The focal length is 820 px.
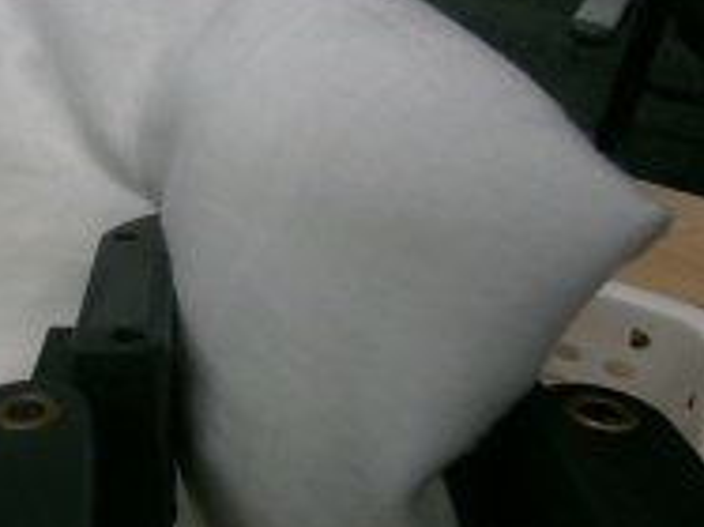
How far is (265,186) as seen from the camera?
7.9 centimetres

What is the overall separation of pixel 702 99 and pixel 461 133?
125.5 centimetres

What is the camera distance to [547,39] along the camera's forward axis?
58.58 inches

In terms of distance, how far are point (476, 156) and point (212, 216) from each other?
0.089 feet

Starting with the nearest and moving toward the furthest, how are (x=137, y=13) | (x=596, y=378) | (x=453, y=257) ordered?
1. (x=453, y=257)
2. (x=137, y=13)
3. (x=596, y=378)

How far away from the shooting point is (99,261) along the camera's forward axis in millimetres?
87

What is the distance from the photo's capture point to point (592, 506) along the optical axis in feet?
0.215

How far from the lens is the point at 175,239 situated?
0.087m

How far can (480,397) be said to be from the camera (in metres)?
0.072

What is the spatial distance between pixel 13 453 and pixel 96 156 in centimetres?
5.2

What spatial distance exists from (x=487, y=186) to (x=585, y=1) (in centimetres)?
155.5

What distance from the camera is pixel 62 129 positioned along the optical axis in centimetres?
10.4

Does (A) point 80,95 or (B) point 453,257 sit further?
(A) point 80,95

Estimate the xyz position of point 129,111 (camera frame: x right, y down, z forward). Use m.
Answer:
(-0.027, -0.018, 0.095)

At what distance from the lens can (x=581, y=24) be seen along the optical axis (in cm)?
147.6

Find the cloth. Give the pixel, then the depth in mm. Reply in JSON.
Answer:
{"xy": [329, 363], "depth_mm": 76}

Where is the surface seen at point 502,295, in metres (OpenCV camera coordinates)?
(0.012, 0.003, 0.070)

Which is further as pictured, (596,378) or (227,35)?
(596,378)
